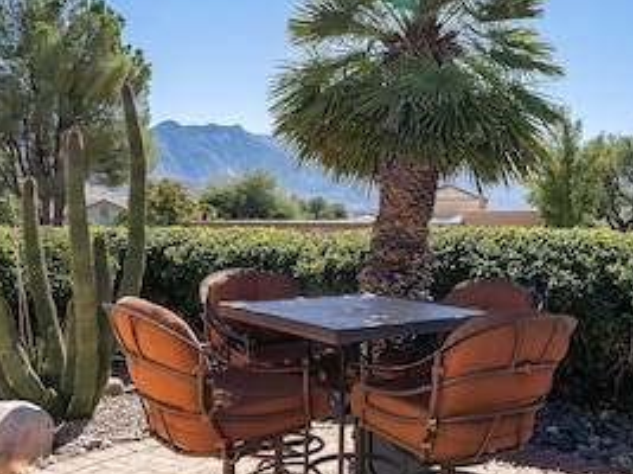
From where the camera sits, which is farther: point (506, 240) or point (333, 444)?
point (506, 240)

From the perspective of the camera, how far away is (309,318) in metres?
3.31

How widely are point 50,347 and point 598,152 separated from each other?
20.3m

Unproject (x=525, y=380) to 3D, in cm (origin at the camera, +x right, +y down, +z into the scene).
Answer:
(87, 59, 259)

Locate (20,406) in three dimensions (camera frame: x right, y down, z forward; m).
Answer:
(-1.99, 1.16, 4.74)

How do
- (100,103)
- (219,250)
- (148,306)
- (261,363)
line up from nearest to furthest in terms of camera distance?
(148,306), (261,363), (219,250), (100,103)

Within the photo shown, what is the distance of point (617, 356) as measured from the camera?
5110 mm

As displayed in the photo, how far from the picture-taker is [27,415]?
15.3ft

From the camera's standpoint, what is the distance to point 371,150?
5.25 m

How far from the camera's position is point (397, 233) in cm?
527

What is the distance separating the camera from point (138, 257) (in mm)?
6085

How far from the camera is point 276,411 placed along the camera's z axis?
2902 mm

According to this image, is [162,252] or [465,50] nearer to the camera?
[465,50]

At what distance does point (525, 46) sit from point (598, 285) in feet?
6.88

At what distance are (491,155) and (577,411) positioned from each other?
2.29 metres

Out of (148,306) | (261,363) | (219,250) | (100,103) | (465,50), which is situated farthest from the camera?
(100,103)

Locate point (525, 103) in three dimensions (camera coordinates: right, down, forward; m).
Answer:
(1.67, -1.06, 4.95)

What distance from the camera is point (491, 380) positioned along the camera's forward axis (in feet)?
8.25

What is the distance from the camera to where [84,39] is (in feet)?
67.5

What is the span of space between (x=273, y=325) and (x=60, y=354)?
11.0 feet

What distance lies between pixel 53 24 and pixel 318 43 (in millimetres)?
17457

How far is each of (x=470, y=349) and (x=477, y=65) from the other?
333 cm

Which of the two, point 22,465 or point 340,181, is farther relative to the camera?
point 340,181
